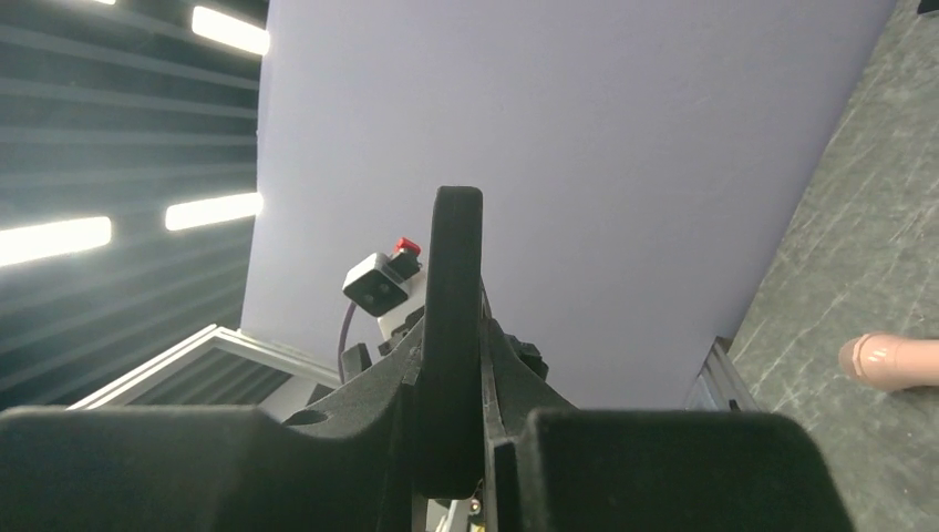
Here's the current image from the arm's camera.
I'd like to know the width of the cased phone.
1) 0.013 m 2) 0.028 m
1)
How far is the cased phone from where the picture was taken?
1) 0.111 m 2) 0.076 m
1)
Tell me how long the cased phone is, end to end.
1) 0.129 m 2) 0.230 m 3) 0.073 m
3)
